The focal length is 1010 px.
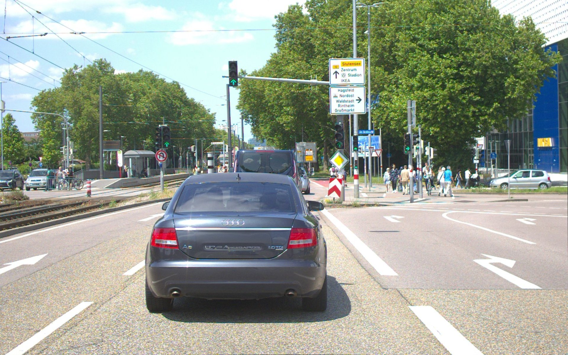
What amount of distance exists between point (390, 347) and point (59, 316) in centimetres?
341

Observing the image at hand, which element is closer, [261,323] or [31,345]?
[31,345]

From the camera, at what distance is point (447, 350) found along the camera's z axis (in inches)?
330

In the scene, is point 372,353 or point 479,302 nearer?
point 372,353

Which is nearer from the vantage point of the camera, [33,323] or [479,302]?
[33,323]

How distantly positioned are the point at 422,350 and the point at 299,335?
1205 millimetres

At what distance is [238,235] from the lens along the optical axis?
365 inches

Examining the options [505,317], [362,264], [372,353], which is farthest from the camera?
[362,264]

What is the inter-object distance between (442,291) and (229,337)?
13.4ft

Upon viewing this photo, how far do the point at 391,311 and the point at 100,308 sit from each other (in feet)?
10.0

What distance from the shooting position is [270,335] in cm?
900

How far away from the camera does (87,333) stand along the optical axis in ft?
29.7

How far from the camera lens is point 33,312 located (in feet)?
34.0

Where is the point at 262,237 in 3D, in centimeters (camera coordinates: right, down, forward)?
(-18, 58, 929)

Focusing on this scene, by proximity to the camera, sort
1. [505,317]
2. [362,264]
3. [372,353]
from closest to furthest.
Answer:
[372,353] < [505,317] < [362,264]

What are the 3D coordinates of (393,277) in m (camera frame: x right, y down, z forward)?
(1.51, 1.40, 13.76)

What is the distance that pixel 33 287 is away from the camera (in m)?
12.5

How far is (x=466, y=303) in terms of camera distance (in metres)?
11.2

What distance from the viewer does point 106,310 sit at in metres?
10.5

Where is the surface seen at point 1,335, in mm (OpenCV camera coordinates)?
(-2520, 1438, 9103)

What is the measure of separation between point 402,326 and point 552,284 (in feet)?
14.6

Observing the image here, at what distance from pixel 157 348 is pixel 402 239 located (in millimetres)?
12907

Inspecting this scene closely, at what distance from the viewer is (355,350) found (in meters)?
8.67
